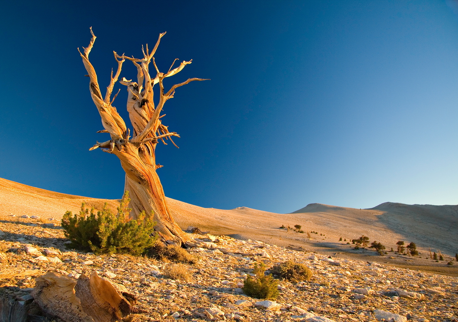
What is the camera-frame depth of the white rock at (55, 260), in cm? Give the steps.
Edge pixels: (47, 257), (62, 262)
True size across the view ≈ 35.7 cm
Apparent size = sqrt((62 - 47)^2 + (262 - 257)^2) = 16 px
Focal length ≈ 240 px
Depth = focal length * true size / apparent size = 240 * 35.7 / 16 = 535.5 cm
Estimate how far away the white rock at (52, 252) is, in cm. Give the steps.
Edge pixels: (43, 252), (58, 252)
True size across the view ≈ 36.7 cm
Apparent size = 58 - 43 = 15 px
Depth = focal length * true size / apparent size = 240 * 36.7 / 15 = 587.2 cm
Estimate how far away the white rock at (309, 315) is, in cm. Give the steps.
Edge pixels: (301, 315), (315, 316)
True size across the view ≈ 25.2 cm
Apparent size = sqrt((315 - 301)^2 + (316 - 315)^2) = 14 px
Depth = focal length * true size / apparent size = 240 * 25.2 / 14 = 432.0 cm
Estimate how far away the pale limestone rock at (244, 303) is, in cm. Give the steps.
Edge pixels: (234, 303), (252, 303)
True size across the view ≈ 35.3 cm
Apparent size = 252 - 234 = 18 px
Depth = focal length * true size / apparent size = 240 * 35.3 / 18 = 470.7 cm
